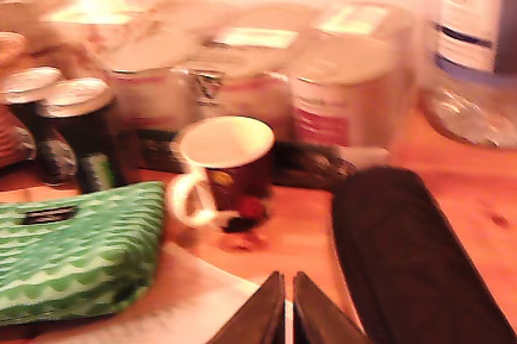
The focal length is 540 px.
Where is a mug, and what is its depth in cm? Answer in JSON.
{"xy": [225, 151], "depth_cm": 49.5}
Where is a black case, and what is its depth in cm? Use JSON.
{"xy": [423, 302], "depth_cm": 34.7}
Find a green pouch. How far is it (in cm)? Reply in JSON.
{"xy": [76, 256], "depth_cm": 40.4}
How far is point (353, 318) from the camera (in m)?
0.395
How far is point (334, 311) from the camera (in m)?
0.108
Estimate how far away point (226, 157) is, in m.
0.494
